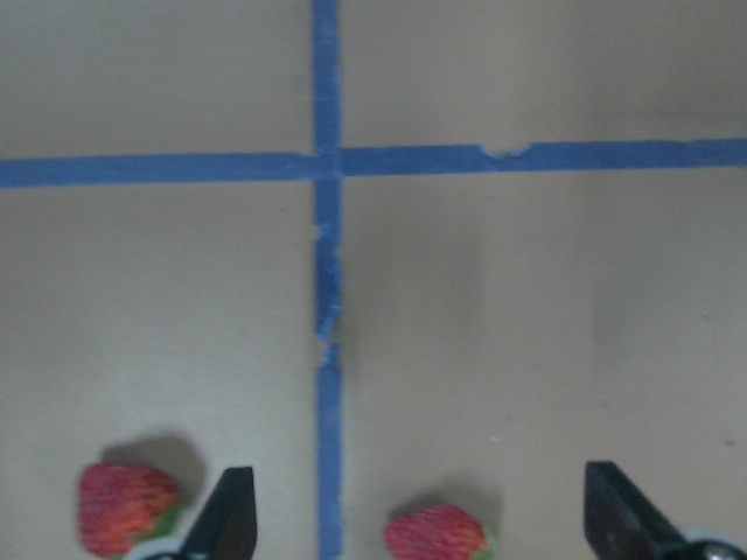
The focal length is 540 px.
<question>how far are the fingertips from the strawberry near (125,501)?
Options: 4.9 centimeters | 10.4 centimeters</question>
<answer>10.4 centimeters</answer>
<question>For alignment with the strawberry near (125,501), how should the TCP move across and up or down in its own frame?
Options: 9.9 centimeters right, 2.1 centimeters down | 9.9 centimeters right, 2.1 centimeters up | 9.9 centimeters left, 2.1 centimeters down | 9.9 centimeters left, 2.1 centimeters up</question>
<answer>9.9 centimeters left, 2.1 centimeters down</answer>
